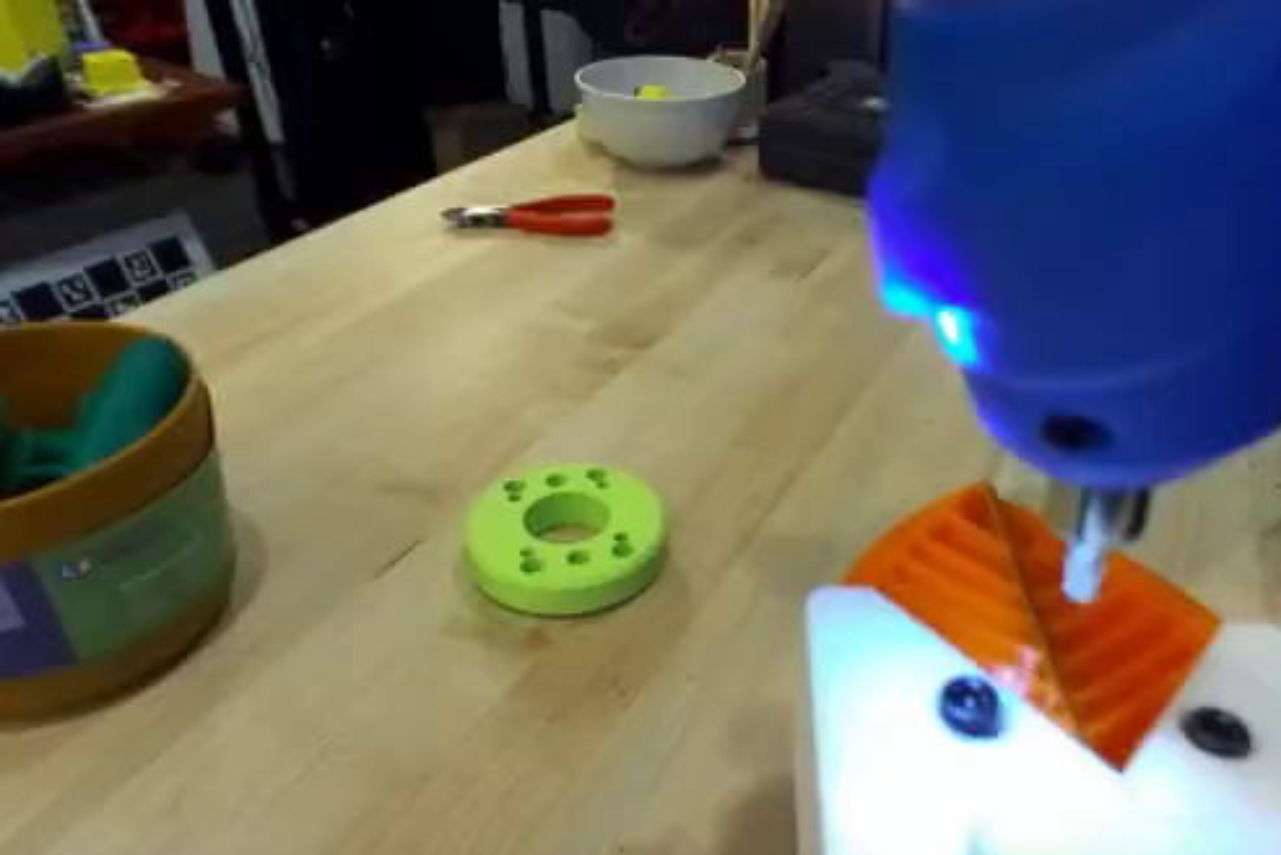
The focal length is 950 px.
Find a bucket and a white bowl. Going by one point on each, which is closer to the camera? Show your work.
Bucket: at (68, 521), depth ≈ 30.7 cm
White bowl: at (658, 105), depth ≈ 79.4 cm
Depths: 30.7 < 79.4
Closer: bucket
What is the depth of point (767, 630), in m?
0.398
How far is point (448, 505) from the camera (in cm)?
45.9
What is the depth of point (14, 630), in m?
0.316
